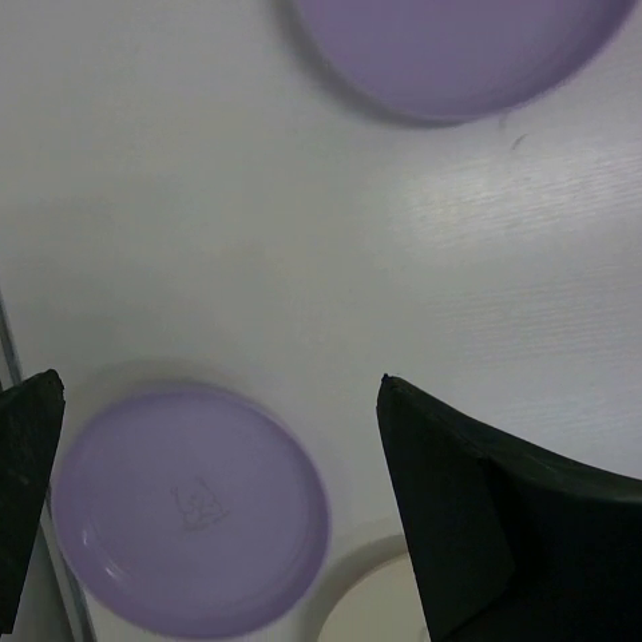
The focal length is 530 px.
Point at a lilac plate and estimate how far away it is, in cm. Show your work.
Position in the image: (190, 504)
Edges: (82, 434), (303, 595)
Size in pixels = √((303 − 82)² + (595 − 434)²) = 273 px
Physical size ≈ 19.3 cm
Distance from the camera = focal length × physical size ÷ size in pixels = 530 × 19.3 ÷ 273 = 37.5 cm
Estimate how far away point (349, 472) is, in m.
0.37
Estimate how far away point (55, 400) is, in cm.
14.0
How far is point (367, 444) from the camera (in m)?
0.36
